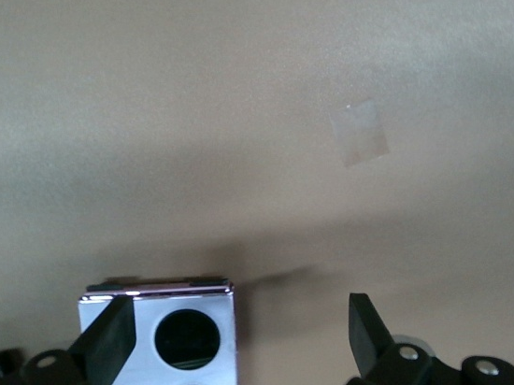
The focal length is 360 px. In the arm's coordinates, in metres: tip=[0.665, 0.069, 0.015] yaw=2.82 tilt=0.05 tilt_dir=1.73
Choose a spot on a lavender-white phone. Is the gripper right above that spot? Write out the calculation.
Lavender-white phone: pixel (160, 333)
Going straight down, the gripper lands at: (245, 277)
Offset right in the image ≈ -0.041 m
Offset up in the image ≈ -0.020 m
Image right, in the arm's axes = (cos(yaw), sin(yaw)) = (cos(2.82), sin(2.82)) = (-0.949, 0.316)
Image up, in the arm's axes = (-sin(yaw), cos(yaw)) = (-0.316, -0.949)
Move = offset right · image right + offset up · image up = -0.041 · (-0.949, 0.316) + (-0.020) · (-0.316, -0.949) = (0.045, 0.006) m
Target = tip + move = (0.665, 0.069) + (0.045, 0.006) = (0.710, 0.075) m
Distance to move = √(0.045² + 0.006²) = 0.045 m
Lined up (within 0.02 m)? 0.045 ≥ 0.02, so no
